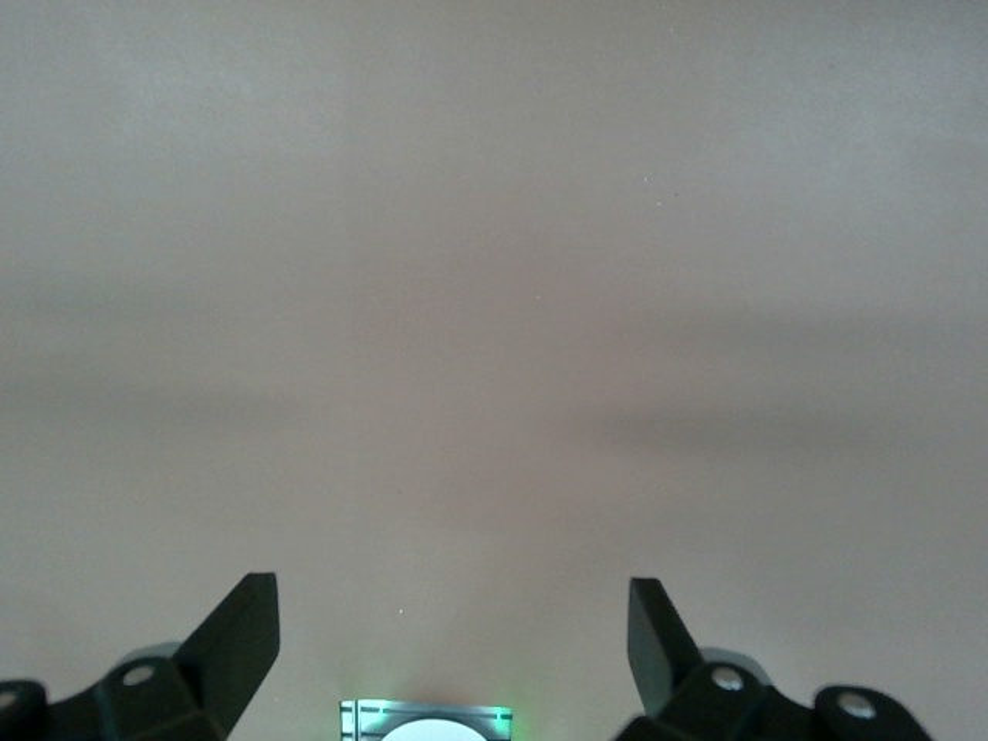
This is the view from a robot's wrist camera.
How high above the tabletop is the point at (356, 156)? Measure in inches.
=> It's 0.0 in up.
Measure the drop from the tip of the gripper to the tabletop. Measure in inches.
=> The tips are 15.1 in up.
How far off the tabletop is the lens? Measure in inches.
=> It's 20.5 in up.
